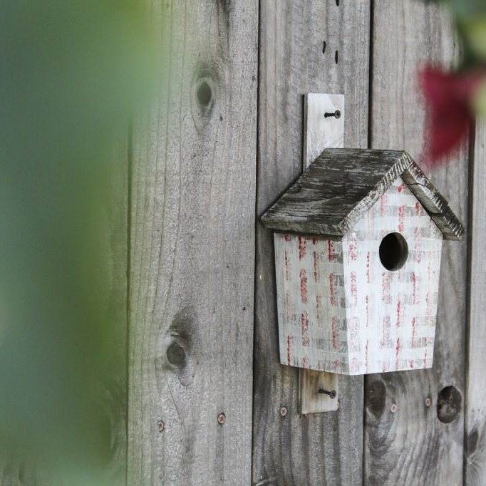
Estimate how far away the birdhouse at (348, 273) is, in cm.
318.9
